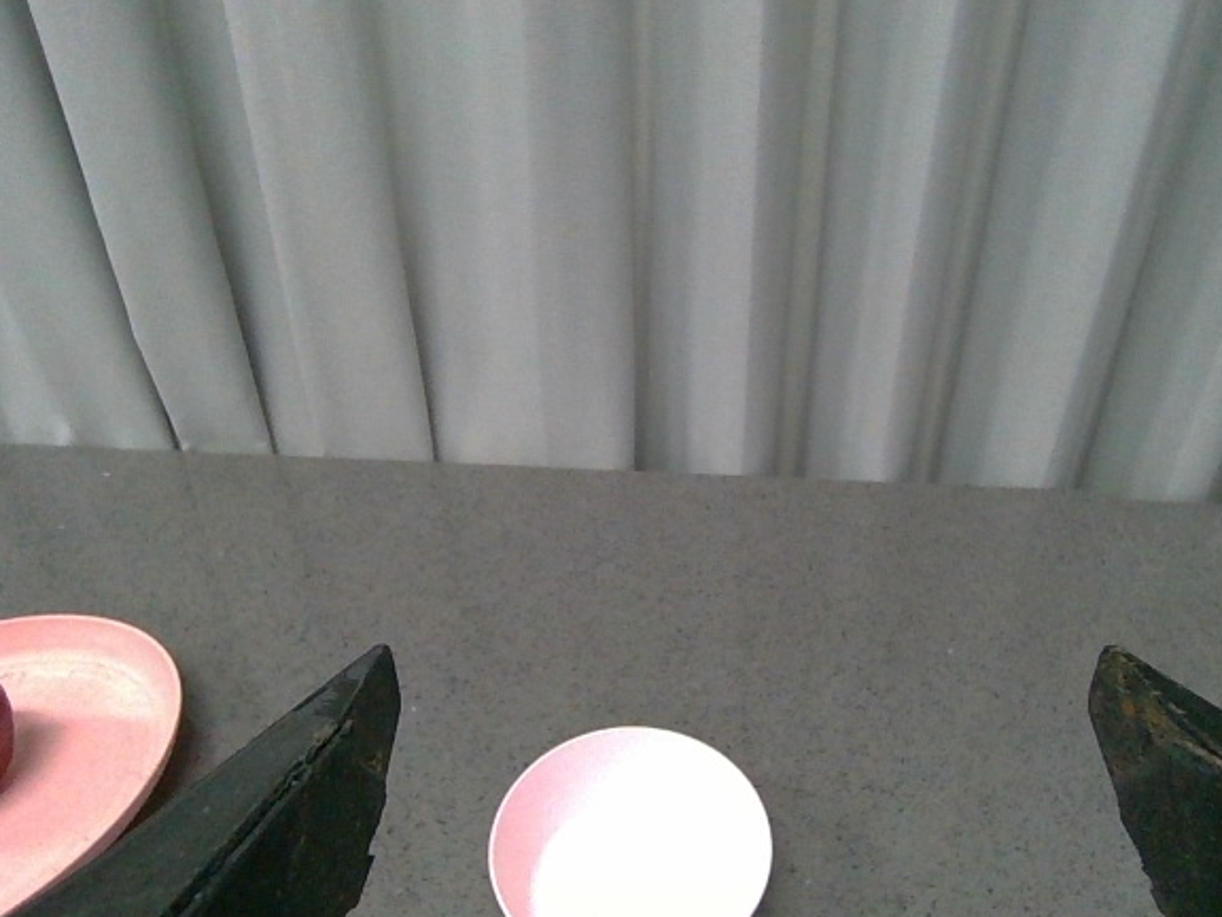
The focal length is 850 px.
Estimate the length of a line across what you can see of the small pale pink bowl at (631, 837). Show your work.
Physical span ≈ 12.2 cm
Edge pixels: (489, 851), (771, 851)
Apparent span = 771 − 489 = 282 px
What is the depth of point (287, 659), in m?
0.524
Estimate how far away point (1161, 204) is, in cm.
62.6
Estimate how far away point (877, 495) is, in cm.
70.0
